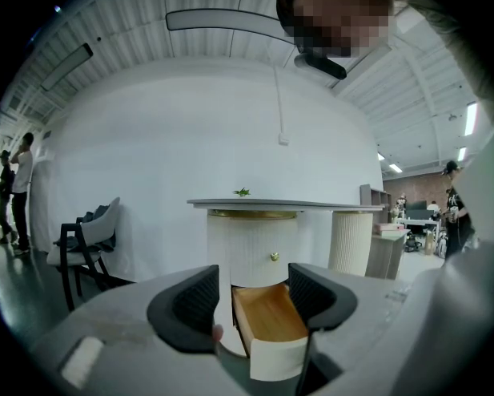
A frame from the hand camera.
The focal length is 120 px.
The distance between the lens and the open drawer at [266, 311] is 361 mm.
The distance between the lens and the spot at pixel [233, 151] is 879 mm.
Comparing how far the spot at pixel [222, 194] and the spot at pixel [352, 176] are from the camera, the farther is the spot at pixel [352, 176].
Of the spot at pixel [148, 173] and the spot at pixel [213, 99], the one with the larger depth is the spot at pixel [213, 99].
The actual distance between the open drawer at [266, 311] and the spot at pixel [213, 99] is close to 1467 mm.
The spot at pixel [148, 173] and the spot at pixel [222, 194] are 582 mm apart.
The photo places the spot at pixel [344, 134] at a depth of 1176 mm.
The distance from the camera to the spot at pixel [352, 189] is 1114 mm.
